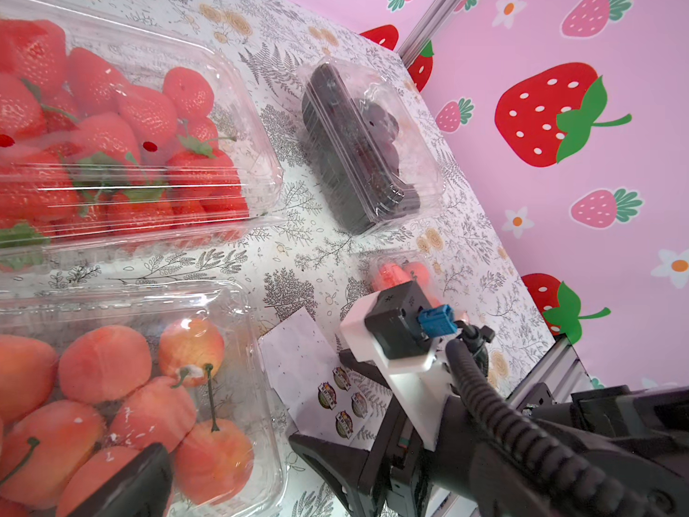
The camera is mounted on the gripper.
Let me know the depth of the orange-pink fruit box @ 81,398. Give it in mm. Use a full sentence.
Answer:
From where the picture was taken, the orange-pink fruit box @ 81,398 is about 151 millimeters away.
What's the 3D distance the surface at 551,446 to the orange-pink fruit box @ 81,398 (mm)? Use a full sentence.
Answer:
The estimated distance from the orange-pink fruit box @ 81,398 to the surface at 551,446 is 202 millimeters.
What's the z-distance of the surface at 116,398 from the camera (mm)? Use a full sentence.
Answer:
From the look of it, the surface at 116,398 is 158 millimeters from the camera.
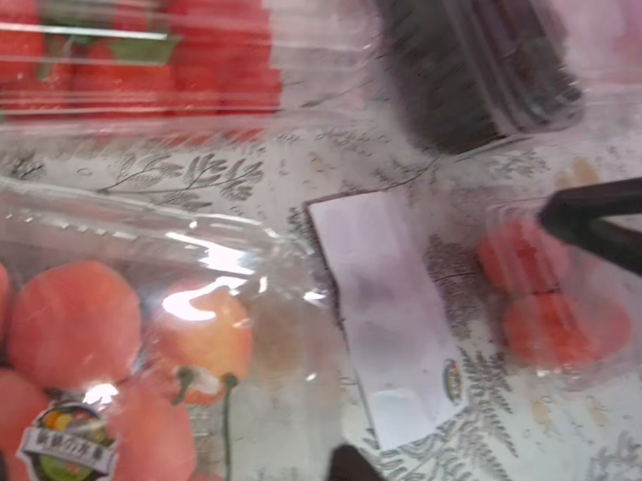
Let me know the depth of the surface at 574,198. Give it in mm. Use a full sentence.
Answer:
From where the picture was taken, the surface at 574,198 is about 205 millimeters away.
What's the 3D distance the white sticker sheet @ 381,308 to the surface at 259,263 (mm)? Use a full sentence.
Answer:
The estimated distance from the surface at 259,263 to the white sticker sheet @ 381,308 is 73 millimeters.
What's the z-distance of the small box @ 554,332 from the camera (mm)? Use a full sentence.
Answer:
From the look of it, the small box @ 554,332 is 316 millimeters from the camera.
